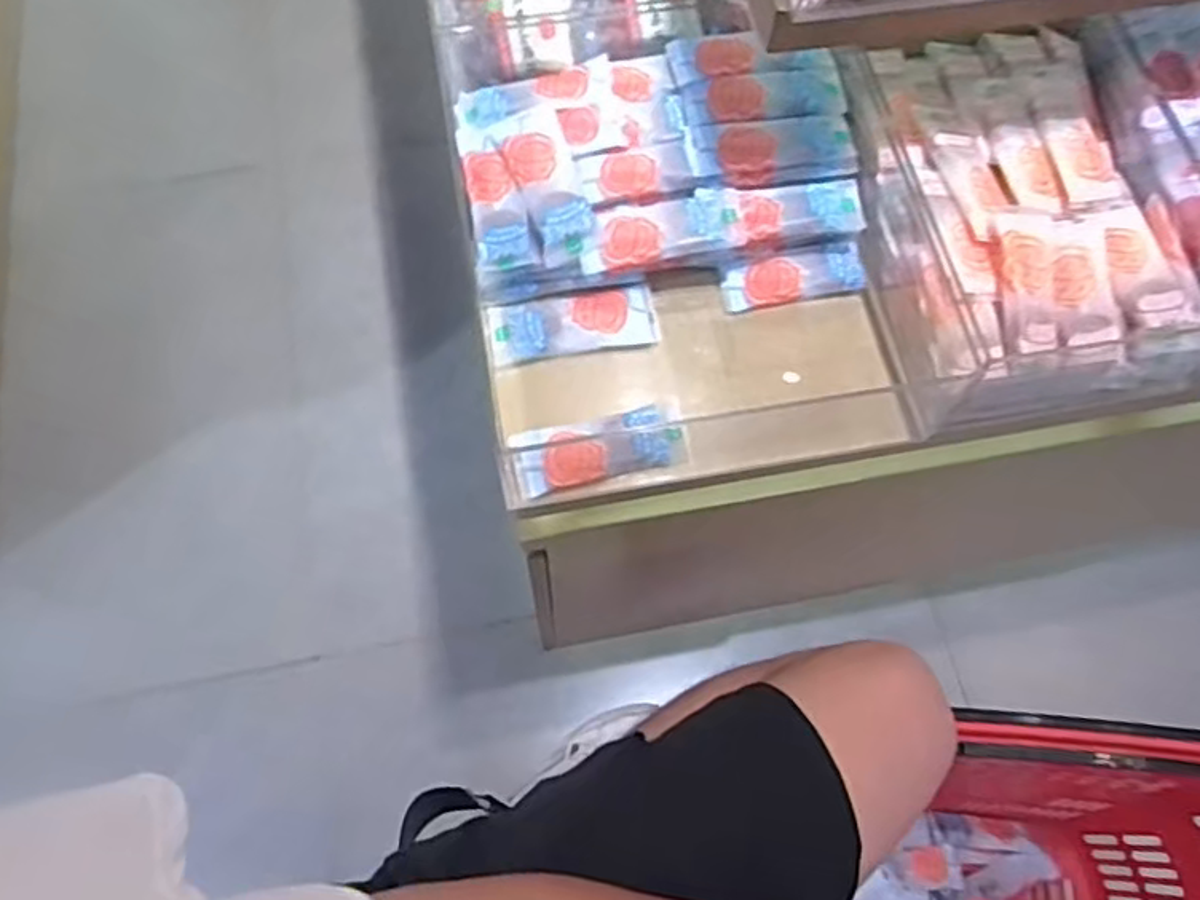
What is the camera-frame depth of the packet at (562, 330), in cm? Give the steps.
Edges: (488, 339), (656, 313)
True span across the line of sight ~ 12.3 cm
Span in pixels = sqrt((656 - 488)**2 + (339 - 313)**2) = 170 px
Focal length ~ 890 px
Distance = focal length * true span / span in pixels = 890 * 12.3 / 170 = 64.4 cm
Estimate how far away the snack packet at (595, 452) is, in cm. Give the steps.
Edges: (511, 470), (682, 429)
True span across the line of sight ~ 11.9 cm
Span in pixels = sqrt((682 - 511)**2 + (470 - 429)**2) = 176 px
Distance = focal length * true span / span in pixels = 890 * 11.9 / 176 = 60.2 cm
